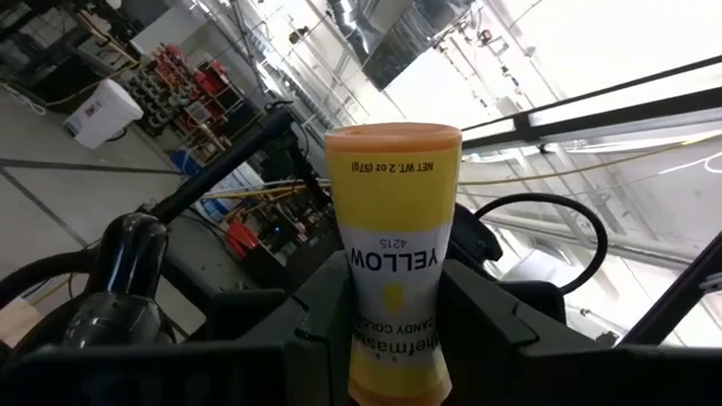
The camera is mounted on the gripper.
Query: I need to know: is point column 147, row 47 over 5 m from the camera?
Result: No
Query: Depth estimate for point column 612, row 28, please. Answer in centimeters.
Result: 199.5 cm
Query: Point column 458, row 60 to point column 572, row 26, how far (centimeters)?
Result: 99.4 cm
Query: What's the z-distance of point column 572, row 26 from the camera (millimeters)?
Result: 2194 mm
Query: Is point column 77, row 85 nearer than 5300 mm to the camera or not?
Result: Yes
